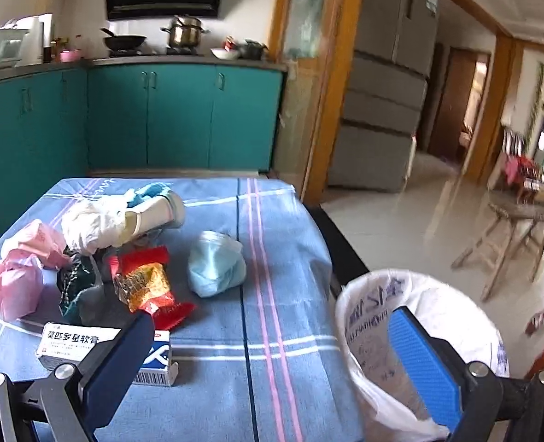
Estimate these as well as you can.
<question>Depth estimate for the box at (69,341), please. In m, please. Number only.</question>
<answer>0.20</answer>
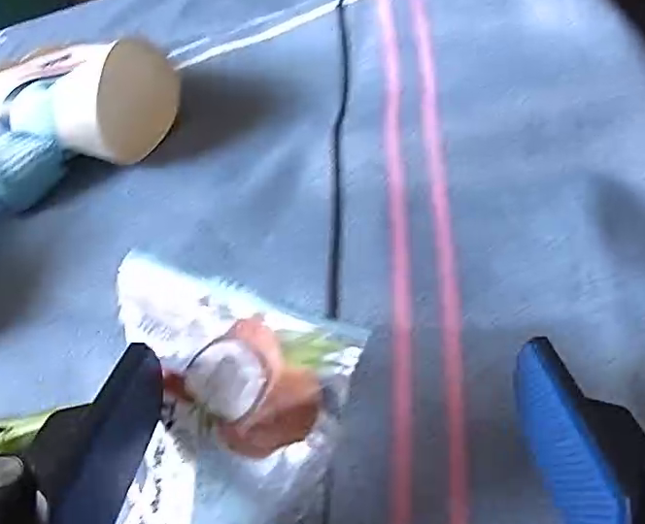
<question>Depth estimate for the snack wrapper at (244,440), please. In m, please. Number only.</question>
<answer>0.11</answer>
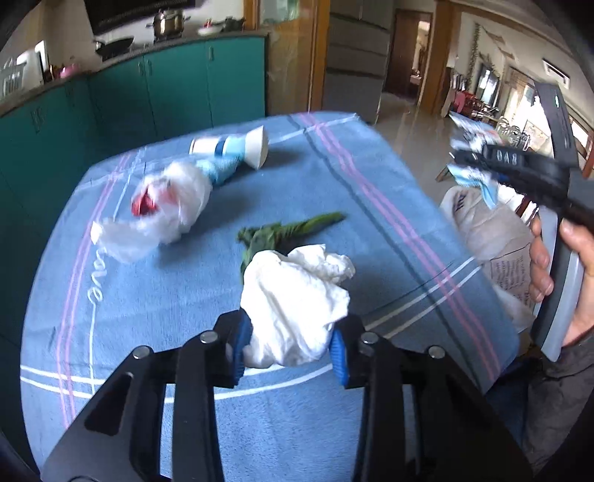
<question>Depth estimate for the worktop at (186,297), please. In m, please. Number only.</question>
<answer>0.16</answer>
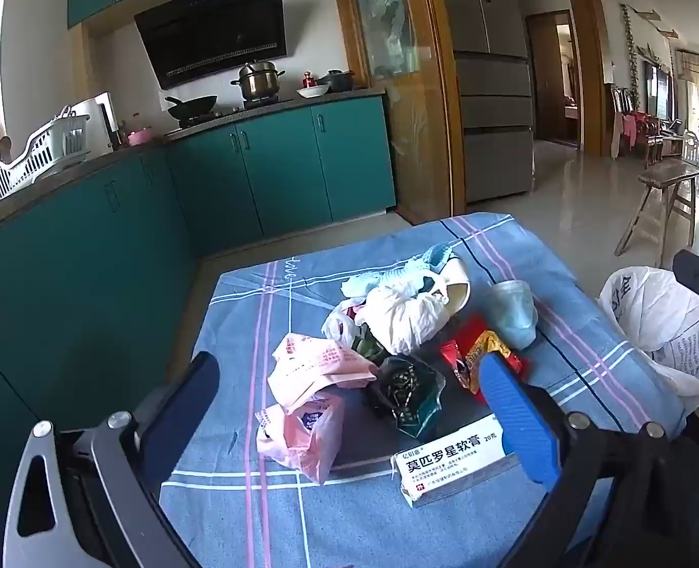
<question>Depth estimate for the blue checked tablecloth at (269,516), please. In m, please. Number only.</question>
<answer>0.20</answer>
